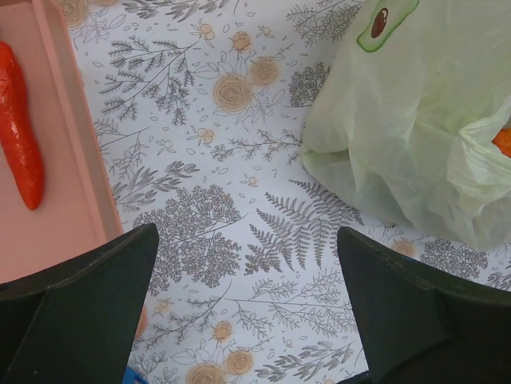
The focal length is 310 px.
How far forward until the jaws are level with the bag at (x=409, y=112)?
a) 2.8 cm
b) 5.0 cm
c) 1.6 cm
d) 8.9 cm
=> d) 8.9 cm
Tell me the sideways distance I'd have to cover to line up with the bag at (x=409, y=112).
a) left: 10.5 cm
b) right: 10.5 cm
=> b) right: 10.5 cm
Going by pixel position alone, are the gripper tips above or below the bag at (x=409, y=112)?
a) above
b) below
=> b) below
